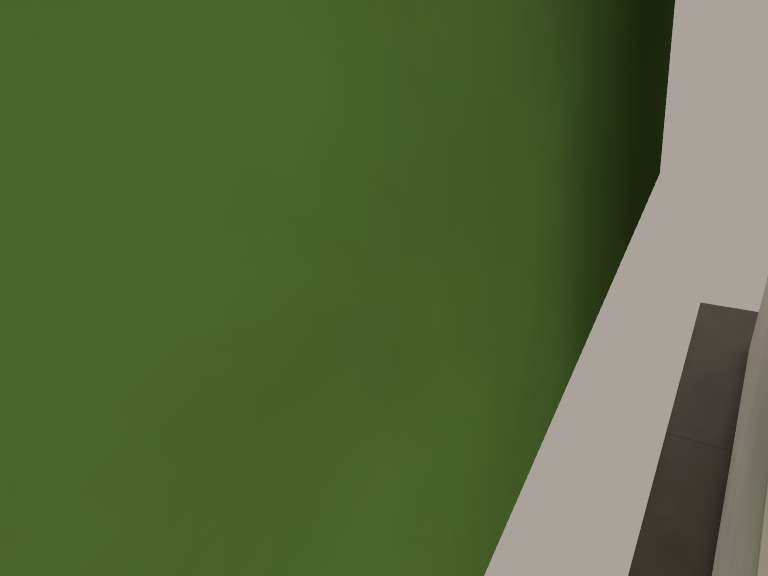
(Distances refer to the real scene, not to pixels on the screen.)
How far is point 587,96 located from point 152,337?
0.598 metres

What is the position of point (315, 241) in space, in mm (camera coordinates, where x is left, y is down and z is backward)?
(36, -24, -280)

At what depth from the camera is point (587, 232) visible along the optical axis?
75.6cm

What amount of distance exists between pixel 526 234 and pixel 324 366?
1.039ft

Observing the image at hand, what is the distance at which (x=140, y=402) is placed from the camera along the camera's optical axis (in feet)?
0.691

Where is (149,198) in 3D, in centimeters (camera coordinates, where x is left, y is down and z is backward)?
(8.7, -3.3, -19.9)

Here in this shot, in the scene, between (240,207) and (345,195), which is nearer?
(240,207)

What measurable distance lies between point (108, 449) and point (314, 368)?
0.382 feet

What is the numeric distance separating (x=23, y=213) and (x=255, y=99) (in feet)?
0.342

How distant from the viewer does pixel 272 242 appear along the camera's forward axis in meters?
0.254

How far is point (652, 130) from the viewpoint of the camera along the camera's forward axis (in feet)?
3.416

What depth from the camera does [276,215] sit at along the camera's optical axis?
0.254 m

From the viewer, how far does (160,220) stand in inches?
8.03

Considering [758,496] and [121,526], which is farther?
[758,496]

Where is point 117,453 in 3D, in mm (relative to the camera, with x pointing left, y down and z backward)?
(102, 63, -206)

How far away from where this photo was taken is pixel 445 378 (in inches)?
17.49

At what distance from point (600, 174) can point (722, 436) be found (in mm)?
1002

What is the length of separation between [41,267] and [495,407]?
0.468 meters

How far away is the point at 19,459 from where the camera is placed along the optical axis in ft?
0.580

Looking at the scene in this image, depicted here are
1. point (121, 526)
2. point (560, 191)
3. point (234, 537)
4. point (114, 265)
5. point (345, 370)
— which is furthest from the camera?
point (560, 191)

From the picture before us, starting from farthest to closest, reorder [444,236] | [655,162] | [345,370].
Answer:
[655,162], [444,236], [345,370]

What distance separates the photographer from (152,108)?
19.4cm

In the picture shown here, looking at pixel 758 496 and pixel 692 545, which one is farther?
pixel 692 545
